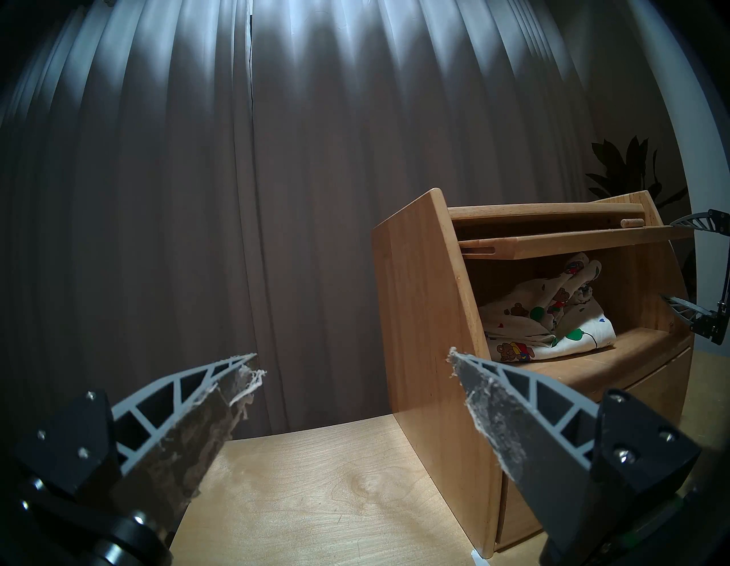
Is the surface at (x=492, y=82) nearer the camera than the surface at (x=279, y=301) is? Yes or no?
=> No.
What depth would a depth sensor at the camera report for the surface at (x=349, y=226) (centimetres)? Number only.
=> 110.2
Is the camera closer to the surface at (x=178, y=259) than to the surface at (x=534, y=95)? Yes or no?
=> Yes.
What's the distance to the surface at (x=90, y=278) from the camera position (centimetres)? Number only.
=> 90.0
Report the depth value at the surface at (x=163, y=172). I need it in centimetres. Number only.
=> 94.9
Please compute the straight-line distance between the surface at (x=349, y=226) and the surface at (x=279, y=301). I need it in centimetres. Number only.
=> 40.0
